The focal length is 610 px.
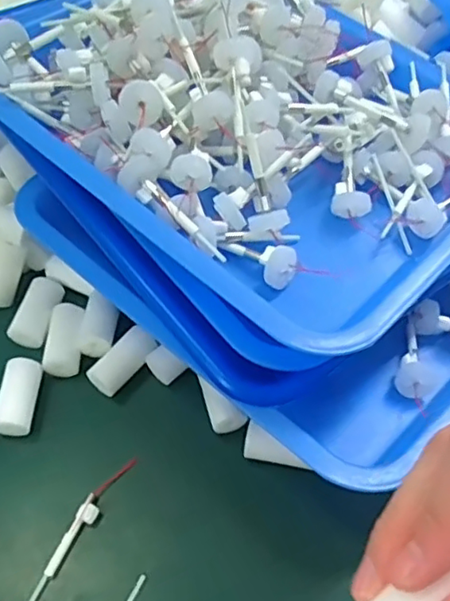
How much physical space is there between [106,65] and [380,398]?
22.9 centimetres

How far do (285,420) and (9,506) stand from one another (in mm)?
155

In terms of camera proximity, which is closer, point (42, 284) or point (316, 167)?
point (316, 167)

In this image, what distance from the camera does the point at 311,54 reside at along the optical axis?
372 mm

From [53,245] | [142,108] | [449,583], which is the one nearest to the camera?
[449,583]

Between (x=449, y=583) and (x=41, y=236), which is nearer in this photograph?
(x=449, y=583)

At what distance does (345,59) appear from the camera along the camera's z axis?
38.1 centimetres

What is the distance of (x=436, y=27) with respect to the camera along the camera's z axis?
0.480m

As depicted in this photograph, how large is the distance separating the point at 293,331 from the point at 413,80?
0.200 metres

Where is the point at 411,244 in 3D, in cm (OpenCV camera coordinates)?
(10.1, -3.0, 33.0)

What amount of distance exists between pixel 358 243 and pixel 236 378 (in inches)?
3.96

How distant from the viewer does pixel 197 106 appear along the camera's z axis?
32.1cm

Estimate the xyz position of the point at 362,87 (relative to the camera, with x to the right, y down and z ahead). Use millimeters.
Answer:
(86, -131, 387)

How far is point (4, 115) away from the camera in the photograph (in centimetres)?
32.8

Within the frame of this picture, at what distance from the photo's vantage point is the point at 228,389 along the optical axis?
289 mm

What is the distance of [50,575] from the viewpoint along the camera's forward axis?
291 millimetres

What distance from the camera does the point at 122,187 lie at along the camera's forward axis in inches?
12.04

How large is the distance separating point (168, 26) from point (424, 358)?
0.230 m

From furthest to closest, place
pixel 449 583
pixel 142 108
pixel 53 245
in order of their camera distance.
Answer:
pixel 53 245, pixel 142 108, pixel 449 583

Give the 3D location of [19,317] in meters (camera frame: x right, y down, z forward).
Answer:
(-0.122, 0.011, 0.368)

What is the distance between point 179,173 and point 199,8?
0.103 m

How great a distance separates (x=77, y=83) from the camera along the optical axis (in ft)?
1.074

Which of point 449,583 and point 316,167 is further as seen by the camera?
point 316,167
